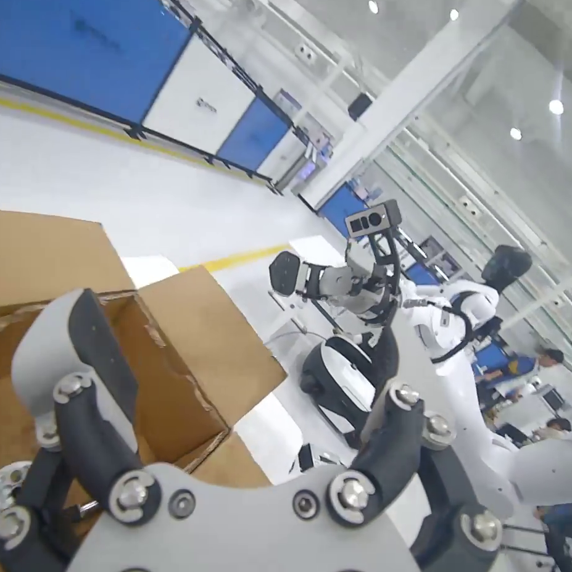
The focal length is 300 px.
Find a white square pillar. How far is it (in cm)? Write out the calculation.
Pixel: (399, 95)
Endpoints: (397, 74), (428, 101)
Size in pixels = √((428 - 397)² + (101 - 74)²) = 41 px
Actual size ≈ 79.4 cm
Depth = focal length × actual size / size in pixels = 300 × 79.4 / 41 = 581.0 cm
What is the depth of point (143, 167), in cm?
255.3
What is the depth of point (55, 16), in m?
1.69
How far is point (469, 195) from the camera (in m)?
6.95
